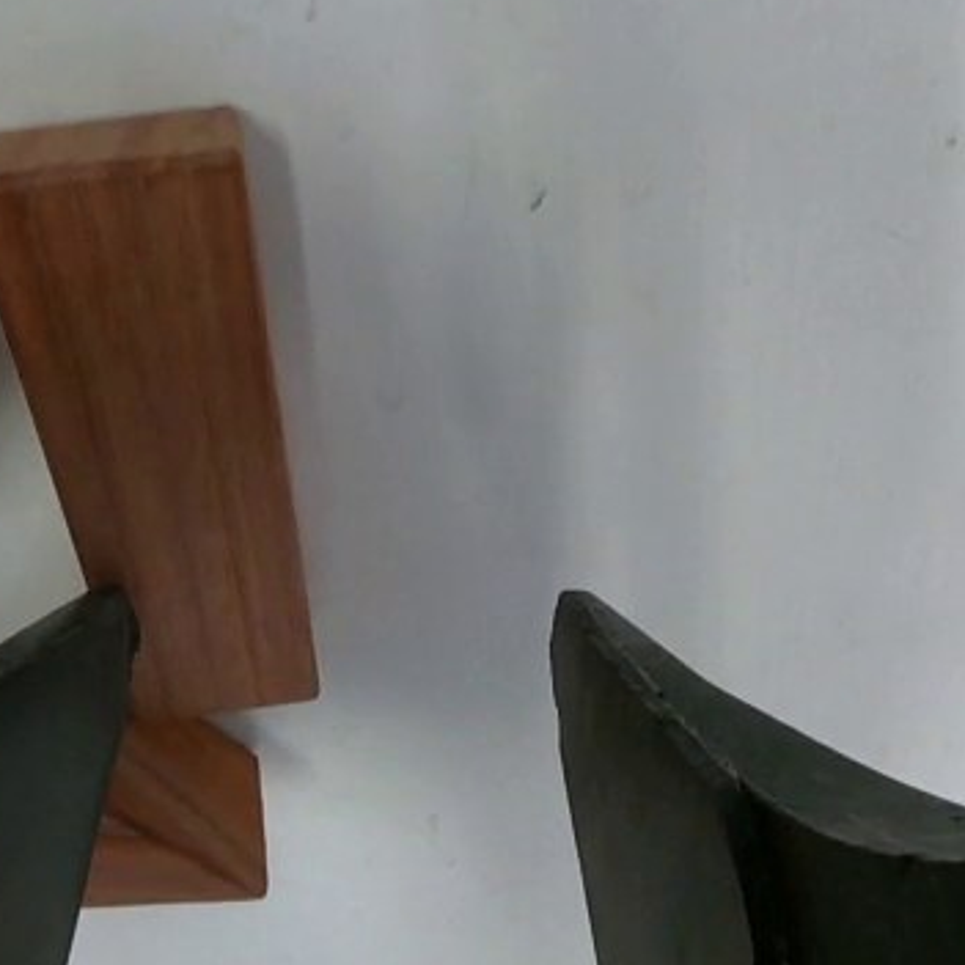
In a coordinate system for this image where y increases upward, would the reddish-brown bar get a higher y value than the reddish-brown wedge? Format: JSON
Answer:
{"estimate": "yes"}
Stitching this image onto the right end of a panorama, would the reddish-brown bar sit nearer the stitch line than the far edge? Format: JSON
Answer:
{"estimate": "yes"}
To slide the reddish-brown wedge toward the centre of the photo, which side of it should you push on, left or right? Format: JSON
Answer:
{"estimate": "left"}
